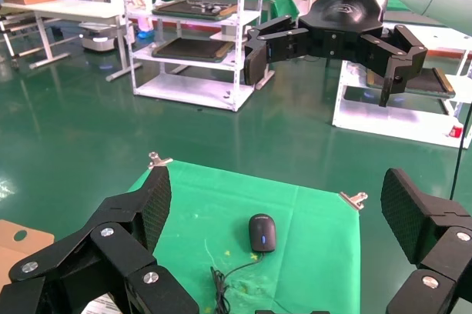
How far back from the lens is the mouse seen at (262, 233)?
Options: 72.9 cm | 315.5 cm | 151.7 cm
72.9 cm
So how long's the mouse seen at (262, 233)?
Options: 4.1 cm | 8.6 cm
8.6 cm
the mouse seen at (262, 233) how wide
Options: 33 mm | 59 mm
59 mm
